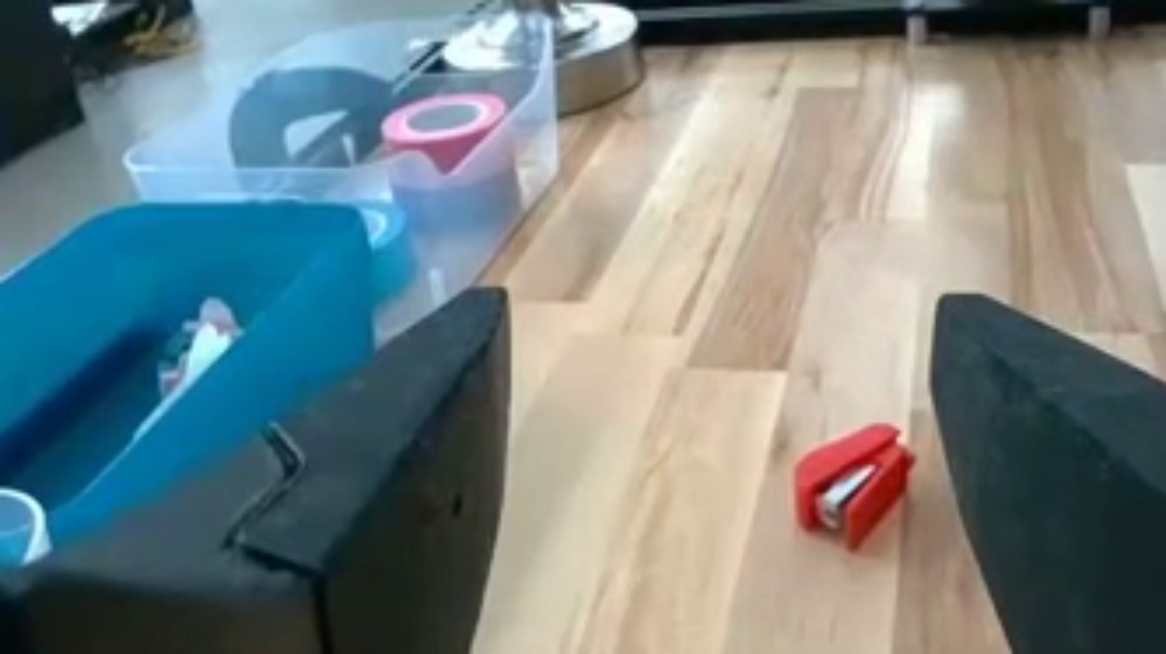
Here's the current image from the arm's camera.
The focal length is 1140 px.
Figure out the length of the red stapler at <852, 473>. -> 4.3 cm
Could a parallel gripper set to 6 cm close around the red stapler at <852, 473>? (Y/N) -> Y
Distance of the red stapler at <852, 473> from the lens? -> 35.0 cm
